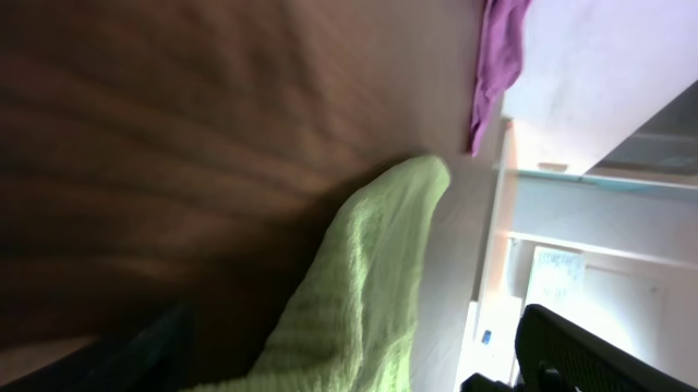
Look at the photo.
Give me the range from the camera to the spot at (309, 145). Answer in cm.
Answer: 14.5 cm, roughly.
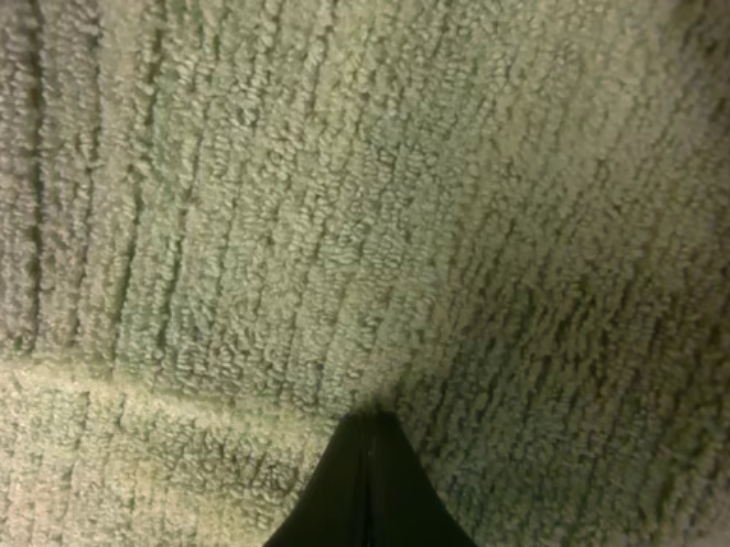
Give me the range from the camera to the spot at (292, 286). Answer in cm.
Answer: 8.4 cm, roughly.
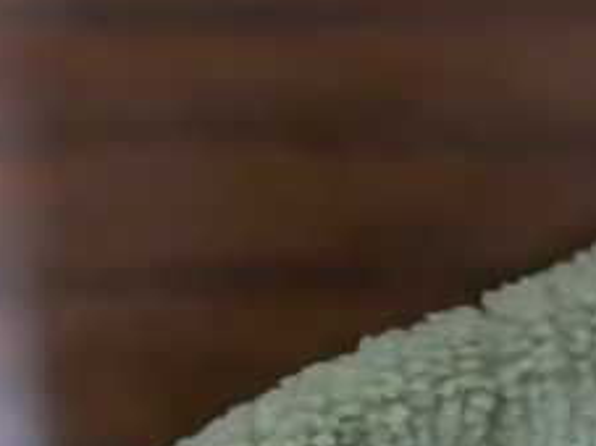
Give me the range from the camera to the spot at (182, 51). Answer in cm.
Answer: 8.6 cm, roughly.
